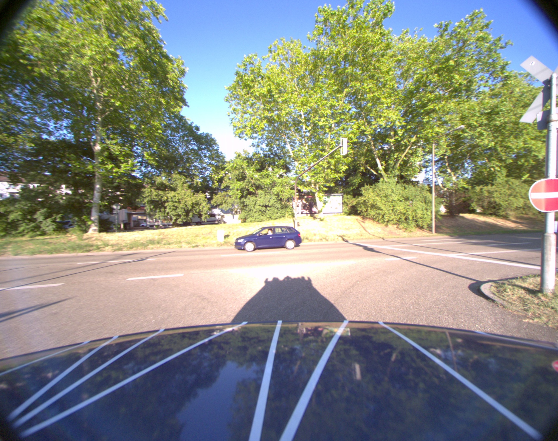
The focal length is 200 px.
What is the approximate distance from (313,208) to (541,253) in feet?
66.6

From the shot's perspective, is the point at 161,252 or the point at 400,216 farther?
the point at 400,216

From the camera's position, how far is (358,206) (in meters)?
25.4

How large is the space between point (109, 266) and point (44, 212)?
17740 mm

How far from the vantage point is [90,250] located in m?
12.1

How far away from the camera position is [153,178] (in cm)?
2007

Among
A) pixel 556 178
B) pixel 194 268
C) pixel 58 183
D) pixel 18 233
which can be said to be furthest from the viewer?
pixel 556 178

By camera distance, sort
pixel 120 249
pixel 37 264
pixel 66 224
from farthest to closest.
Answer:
1. pixel 66 224
2. pixel 120 249
3. pixel 37 264

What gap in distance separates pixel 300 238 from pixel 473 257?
8074 mm

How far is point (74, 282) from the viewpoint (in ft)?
19.7

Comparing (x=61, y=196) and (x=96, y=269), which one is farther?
(x=61, y=196)

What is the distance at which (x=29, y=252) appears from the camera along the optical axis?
1112 centimetres

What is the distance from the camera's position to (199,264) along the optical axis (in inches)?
329

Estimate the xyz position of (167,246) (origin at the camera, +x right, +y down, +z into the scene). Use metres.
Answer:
(-7.66, 1.60, 13.29)

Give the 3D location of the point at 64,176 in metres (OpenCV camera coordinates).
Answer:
(-20.18, -4.28, 18.30)

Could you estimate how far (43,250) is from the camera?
12091 mm

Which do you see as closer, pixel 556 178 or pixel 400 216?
pixel 400 216

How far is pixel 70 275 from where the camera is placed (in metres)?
6.99

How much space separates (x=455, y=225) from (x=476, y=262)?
21722 mm

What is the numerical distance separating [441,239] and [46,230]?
39.3 m

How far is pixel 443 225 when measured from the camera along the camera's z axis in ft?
78.7

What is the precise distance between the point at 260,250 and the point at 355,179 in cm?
2490

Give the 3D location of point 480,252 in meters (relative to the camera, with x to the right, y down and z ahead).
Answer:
(10.38, 1.53, 10.16)
